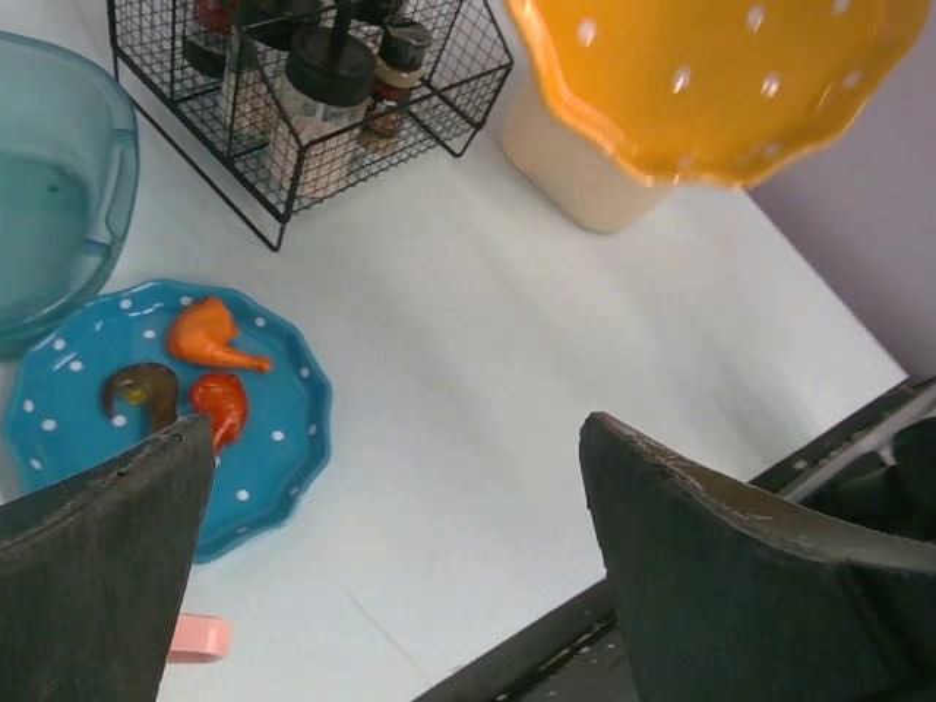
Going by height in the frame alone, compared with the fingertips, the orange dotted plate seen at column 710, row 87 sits higher.
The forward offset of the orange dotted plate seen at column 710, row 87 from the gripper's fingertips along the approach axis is 19.9 cm.
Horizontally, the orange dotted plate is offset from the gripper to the right.
